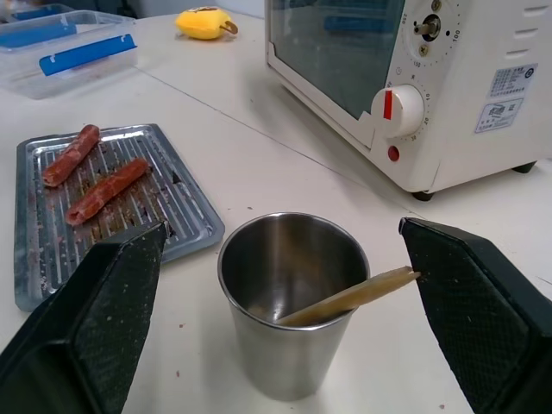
Can you tell if the wooden skewer at (349, 297) is closer to the camera than the spot at (387, 100)?
Answer:
Yes.
depth from camera for the spot at (524, 281)
In centimetres, please. Leave out the unit.
Answer:
6.4
What's the camera depth reading for the spot at (484, 162), in centimetres? Leave out the unit.
Answer:
28.0
How far into the scene is the spot at (116, 287), counting from the camera, in centimetres? Leave out the unit.
Answer:
6.9
